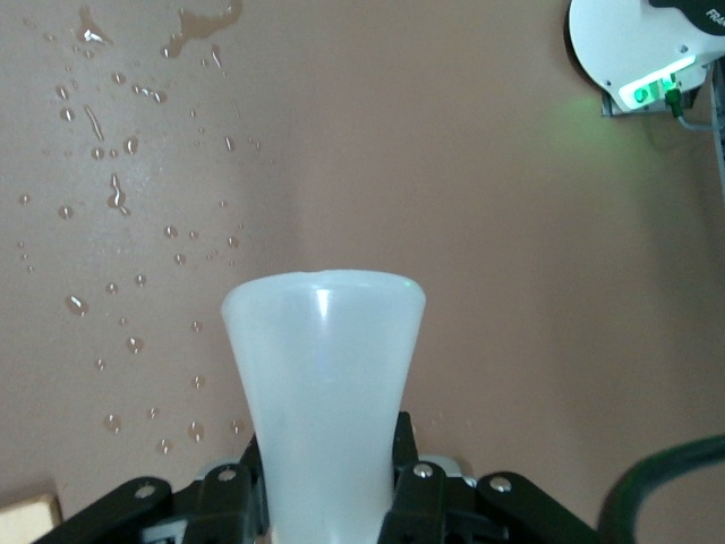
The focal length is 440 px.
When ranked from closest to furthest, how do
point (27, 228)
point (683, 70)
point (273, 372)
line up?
point (273, 372), point (27, 228), point (683, 70)

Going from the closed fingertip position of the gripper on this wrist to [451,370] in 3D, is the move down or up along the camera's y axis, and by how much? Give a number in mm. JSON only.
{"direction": "down", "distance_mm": 38}

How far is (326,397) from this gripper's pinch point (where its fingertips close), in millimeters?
50

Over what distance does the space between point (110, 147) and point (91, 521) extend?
329 mm

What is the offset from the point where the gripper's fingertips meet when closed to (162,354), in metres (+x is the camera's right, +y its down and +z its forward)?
(-0.155, 0.006, 0.193)

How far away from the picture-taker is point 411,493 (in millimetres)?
106

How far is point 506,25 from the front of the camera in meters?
0.49

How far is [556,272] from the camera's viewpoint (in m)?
0.50

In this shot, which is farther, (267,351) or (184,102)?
(184,102)

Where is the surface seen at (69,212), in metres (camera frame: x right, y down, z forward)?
(-0.229, -0.048, 0.337)

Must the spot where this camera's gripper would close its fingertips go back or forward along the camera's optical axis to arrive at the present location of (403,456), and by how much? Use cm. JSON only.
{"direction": "back", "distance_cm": 3.6}

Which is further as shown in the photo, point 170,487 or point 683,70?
point 683,70

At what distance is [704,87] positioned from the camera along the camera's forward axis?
23.09 inches

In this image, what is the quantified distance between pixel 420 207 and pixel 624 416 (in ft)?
1.18

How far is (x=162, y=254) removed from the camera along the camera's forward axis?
14.13 inches

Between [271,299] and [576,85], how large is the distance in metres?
0.54

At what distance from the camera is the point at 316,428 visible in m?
0.12

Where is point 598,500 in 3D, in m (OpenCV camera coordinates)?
(0.271, 0.263, 0.505)

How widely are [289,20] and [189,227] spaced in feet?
0.70

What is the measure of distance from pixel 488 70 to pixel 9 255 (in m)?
0.48

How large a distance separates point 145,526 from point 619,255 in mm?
567

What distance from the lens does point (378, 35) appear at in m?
0.43

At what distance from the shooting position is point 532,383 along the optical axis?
480mm

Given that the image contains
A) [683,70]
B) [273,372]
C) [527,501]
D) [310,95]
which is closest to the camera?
[527,501]

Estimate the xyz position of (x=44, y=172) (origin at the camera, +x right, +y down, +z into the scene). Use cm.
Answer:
(-24.5, -7.7, 33.2)

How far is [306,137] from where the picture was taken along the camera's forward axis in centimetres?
40.3

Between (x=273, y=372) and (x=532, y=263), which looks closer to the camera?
(x=273, y=372)
